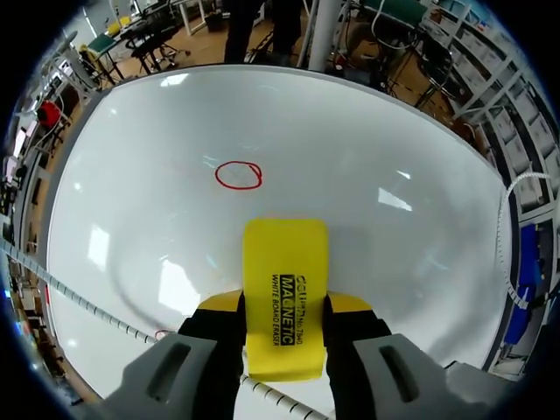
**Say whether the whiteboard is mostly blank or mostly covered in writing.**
The whiteboard is mostly blank.

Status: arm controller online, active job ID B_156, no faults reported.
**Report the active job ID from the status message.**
The active job ID is B_156.

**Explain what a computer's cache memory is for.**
Cache memory keeps frequently used data close to the processor so it can be reached faster.

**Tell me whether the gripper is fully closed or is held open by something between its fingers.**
The gripper is held partly open by an object between its fingers.

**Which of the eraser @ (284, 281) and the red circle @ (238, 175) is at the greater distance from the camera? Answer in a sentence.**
The red circle, it's more distant.

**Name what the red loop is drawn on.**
The whiteboard.

